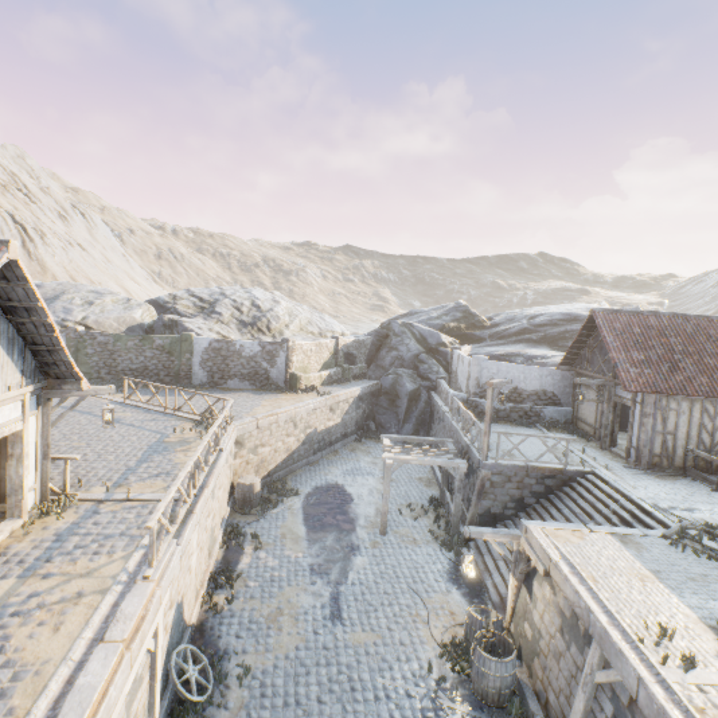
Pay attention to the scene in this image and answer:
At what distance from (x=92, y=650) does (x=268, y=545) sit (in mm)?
9468

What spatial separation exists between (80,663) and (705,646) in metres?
9.96

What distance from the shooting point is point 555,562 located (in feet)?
31.8

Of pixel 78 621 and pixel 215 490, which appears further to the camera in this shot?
pixel 215 490

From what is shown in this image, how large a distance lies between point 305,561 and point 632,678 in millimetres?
10181

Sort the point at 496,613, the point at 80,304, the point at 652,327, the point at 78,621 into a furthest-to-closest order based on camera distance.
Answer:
1. the point at 80,304
2. the point at 652,327
3. the point at 496,613
4. the point at 78,621

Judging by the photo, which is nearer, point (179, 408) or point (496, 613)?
point (496, 613)

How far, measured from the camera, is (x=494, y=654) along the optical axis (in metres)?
10.8

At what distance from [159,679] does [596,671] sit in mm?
7994

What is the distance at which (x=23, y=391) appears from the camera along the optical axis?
30.5 feet

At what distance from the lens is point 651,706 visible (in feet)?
21.2

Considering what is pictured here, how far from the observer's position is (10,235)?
46131 millimetres

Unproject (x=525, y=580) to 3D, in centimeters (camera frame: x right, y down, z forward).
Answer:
(429, 569, 1142)

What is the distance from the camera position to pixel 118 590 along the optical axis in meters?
7.87

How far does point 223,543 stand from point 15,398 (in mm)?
8772

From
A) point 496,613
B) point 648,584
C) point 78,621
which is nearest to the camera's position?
point 78,621

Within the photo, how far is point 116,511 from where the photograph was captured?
10.7 metres

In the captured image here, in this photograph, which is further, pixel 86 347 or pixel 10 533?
pixel 86 347

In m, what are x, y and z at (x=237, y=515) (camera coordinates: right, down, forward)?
(-4.90, 6.27, 17.68)

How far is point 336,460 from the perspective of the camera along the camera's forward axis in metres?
24.7

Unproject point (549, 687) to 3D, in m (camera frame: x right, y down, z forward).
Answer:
(4.00, 6.88, 9.40)

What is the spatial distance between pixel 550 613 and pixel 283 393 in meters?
18.6

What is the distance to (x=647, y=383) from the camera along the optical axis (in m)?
16.3
